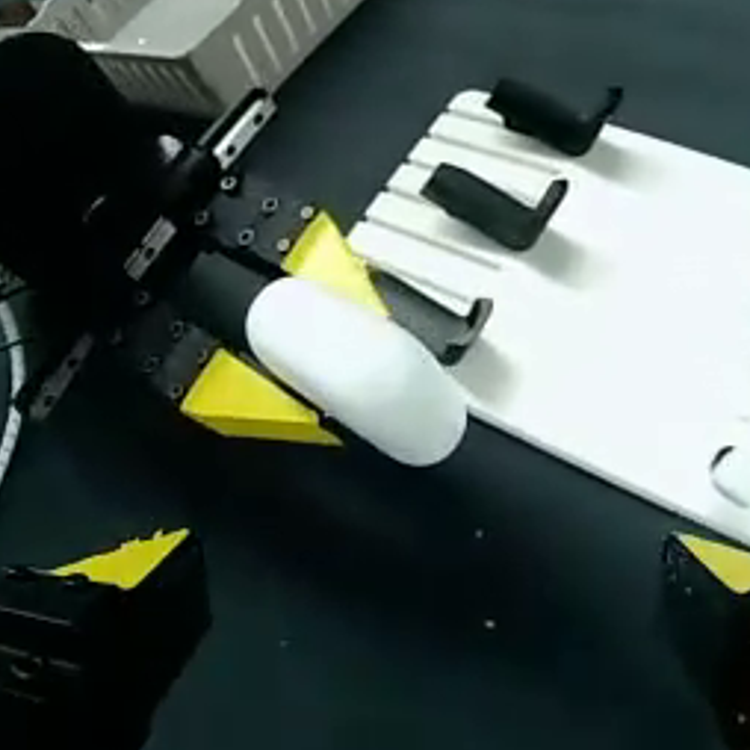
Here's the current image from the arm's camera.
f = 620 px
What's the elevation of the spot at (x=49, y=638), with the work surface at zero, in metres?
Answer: 0.178 m.
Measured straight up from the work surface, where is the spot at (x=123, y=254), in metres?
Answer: 0.115 m.
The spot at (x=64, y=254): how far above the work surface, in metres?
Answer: 0.125 m.
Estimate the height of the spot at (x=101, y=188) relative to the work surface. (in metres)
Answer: 0.130 m.
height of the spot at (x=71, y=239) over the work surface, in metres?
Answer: 0.126 m.
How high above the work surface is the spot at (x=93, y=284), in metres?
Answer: 0.117 m.
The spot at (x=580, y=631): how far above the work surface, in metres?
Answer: 0.000 m.
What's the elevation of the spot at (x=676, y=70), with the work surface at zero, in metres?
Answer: 0.000 m.
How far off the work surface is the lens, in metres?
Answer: 0.235 m.
